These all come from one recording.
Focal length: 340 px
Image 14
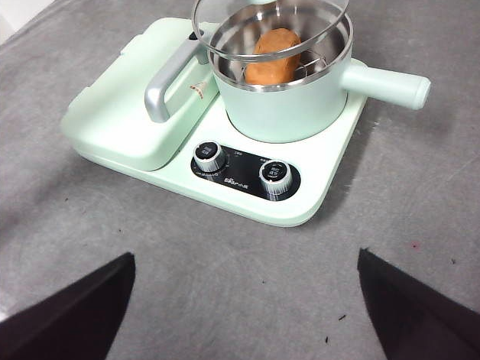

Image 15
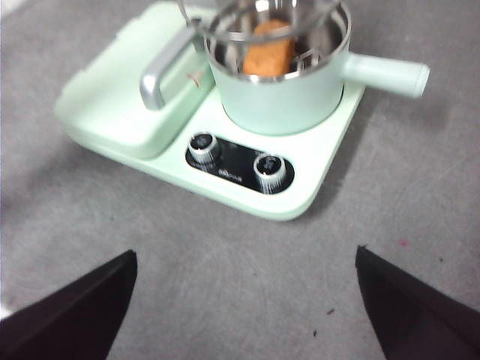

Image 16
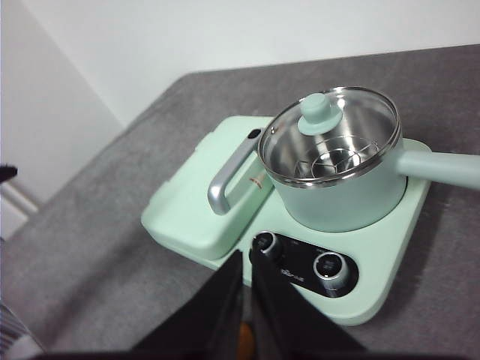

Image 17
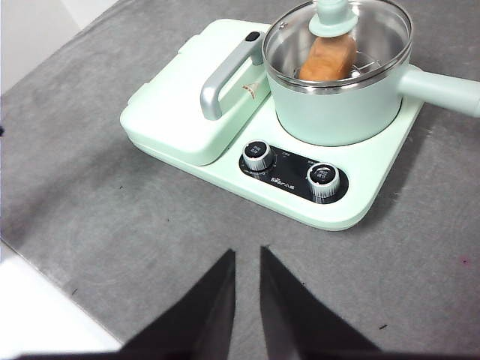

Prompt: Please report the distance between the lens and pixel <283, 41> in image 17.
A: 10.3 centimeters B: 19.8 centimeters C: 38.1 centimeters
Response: C: 38.1 centimeters

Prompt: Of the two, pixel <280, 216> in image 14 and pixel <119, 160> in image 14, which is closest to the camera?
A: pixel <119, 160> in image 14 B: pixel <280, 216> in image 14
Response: B: pixel <280, 216> in image 14

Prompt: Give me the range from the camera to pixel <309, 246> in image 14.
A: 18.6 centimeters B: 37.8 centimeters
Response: B: 37.8 centimeters

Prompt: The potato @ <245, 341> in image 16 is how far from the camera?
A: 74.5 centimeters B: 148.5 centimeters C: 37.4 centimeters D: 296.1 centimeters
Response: C: 37.4 centimeters

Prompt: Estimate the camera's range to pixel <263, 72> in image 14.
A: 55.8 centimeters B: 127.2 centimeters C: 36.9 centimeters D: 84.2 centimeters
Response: C: 36.9 centimeters

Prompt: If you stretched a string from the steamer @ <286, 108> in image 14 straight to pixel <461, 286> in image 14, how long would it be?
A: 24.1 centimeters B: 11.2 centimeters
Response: A: 24.1 centimeters

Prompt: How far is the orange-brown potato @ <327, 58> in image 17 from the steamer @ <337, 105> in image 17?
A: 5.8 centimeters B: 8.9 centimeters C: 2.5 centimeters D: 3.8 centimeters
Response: A: 5.8 centimeters

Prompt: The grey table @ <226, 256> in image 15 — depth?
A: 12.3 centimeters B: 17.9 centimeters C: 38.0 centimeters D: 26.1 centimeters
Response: C: 38.0 centimeters

